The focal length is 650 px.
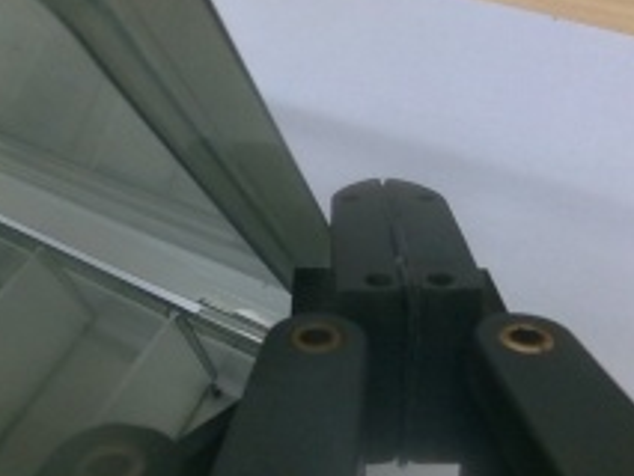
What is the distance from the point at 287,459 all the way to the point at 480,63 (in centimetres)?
23.9

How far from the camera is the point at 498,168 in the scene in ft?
0.761

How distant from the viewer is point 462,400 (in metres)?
0.080

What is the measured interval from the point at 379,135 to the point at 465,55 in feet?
0.189

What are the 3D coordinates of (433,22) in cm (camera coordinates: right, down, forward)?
(5.2, -9.7, 28.4)

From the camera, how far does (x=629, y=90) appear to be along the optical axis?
24.6 cm

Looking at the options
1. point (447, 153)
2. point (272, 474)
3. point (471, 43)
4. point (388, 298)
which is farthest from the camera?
point (471, 43)

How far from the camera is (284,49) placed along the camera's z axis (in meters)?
0.287

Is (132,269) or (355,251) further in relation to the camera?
(132,269)

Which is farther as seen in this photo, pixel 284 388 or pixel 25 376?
pixel 25 376

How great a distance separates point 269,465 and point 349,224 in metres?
0.047

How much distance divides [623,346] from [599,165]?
0.228 feet

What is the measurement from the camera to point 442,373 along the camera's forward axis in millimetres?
82

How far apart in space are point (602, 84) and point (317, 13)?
0.131 metres

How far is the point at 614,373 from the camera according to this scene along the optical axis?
7.28 inches

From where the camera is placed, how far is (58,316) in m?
0.191

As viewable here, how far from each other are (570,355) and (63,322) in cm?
16.2

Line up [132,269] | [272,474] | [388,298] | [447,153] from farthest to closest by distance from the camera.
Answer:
1. [447,153]
2. [132,269]
3. [388,298]
4. [272,474]

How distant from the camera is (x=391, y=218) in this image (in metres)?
0.098

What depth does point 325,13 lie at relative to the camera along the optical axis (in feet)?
0.979

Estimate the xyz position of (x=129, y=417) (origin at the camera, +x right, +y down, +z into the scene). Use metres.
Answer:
(-0.045, 0.043, 0.158)

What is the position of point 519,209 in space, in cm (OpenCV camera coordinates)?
(6.9, -1.0, 22.1)

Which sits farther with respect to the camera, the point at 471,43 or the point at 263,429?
the point at 471,43
